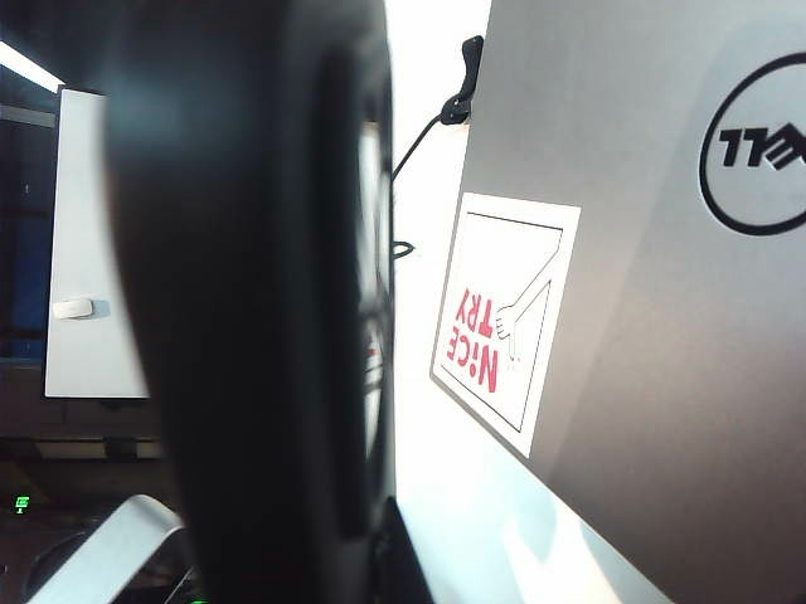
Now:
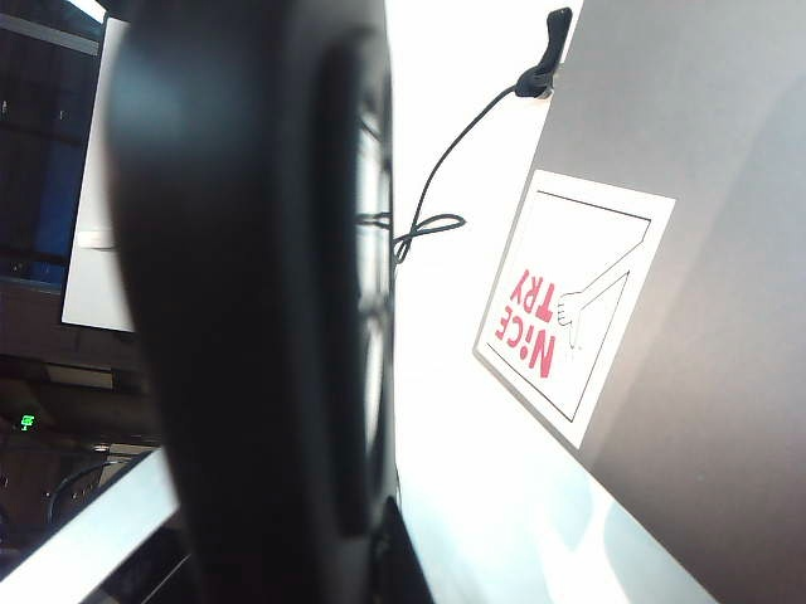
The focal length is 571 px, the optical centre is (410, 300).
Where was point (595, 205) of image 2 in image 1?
[515, 221]
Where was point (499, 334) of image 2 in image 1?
[450, 354]
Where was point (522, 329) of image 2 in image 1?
[468, 347]
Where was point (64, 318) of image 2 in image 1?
[47, 393]
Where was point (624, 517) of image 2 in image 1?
[581, 521]
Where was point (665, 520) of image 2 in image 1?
[608, 518]
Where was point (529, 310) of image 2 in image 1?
[473, 328]
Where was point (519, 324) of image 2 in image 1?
[466, 342]
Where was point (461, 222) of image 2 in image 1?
[410, 248]
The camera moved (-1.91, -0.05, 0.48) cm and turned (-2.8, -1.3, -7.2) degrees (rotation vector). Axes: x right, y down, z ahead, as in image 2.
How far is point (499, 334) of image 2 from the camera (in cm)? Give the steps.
Same point in image 1: (450, 354)
Lens distortion: small
Without the rotation = (450, 354) rotated by (2.8, 1.3, 7.2) degrees = (458, 331)
Shift in x = 458 - 499 = -41 px
Pixels from centre = 458 - 410 = 48 px
Depth = (focal length * move right - pixels from centre * move ahead) / shift = (571 * (-1.91) - 48 * 0.48) / (-41) = (-1090.61 - 23.04) / (-41) = -1113.65 / (-41) = 27.2 cm
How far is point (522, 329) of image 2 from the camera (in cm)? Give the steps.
Same point in image 1: (468, 347)
Lens distortion: small
Without the rotation = (468, 347) rotated by (2.8, 1.3, 7.2) degrees = (476, 327)
Shift in x = 476 - 522 = -46 px
Pixels from centre = 476 - 410 = 66 px
Depth = (focal length * move right - pixels from centre * move ahead) / shift = (571 * (-1.91) - 66 * 0.48) / (-46) = (-1090.61 - 31.68) / (-46) = -1122.29 / (-46) = 24.4 cm
